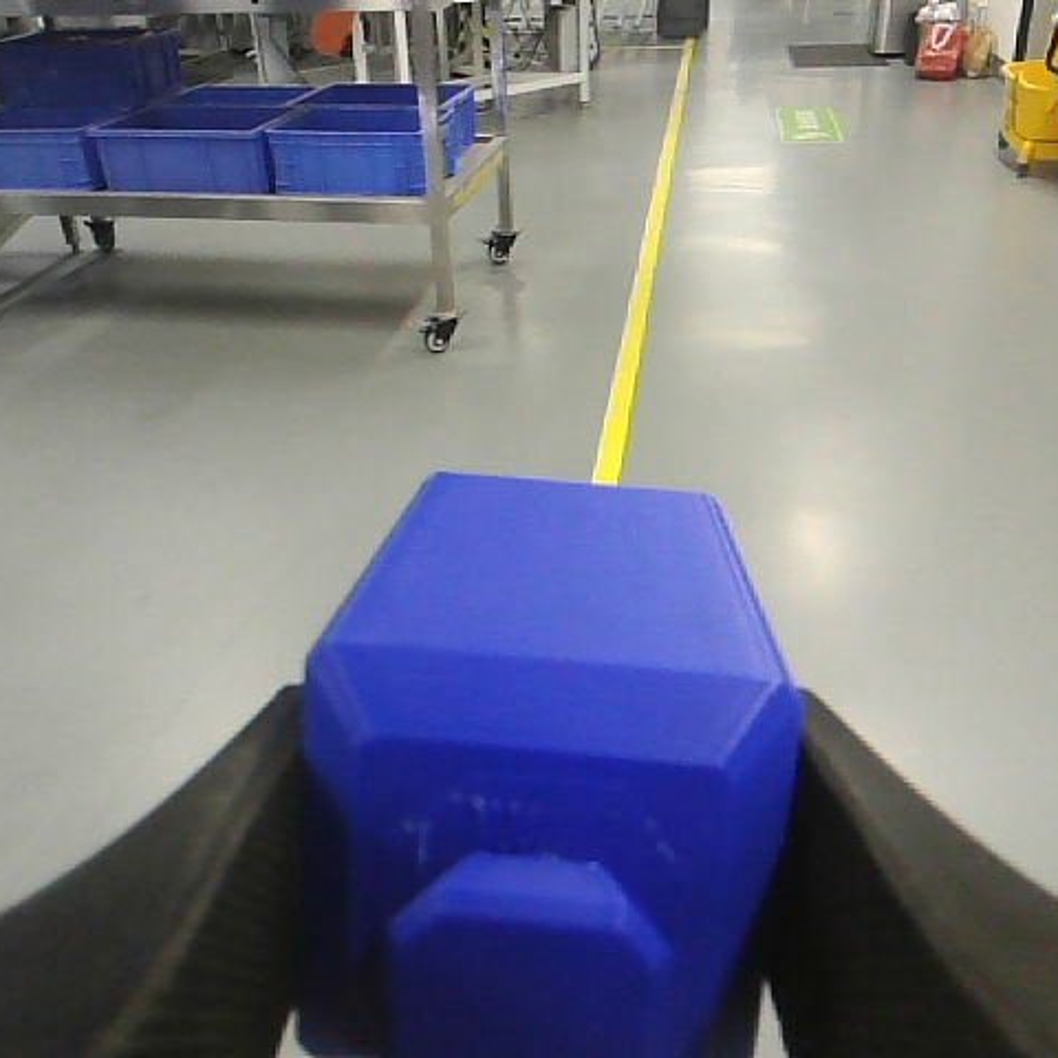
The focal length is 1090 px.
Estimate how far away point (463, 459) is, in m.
2.309
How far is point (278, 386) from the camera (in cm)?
267.3
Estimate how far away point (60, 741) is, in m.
1.610
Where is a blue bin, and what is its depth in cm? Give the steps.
Position in the image: (554, 732)
Endpoints: (306, 764), (791, 770)
Size in the image = sqrt((791 - 306)**2 + (770 - 764)**2) = 485 px
True size ~ 4.3 cm
Distance from the camera = focal length * true size / size in the image = 1090 * 4.3 / 485 = 9.7 cm
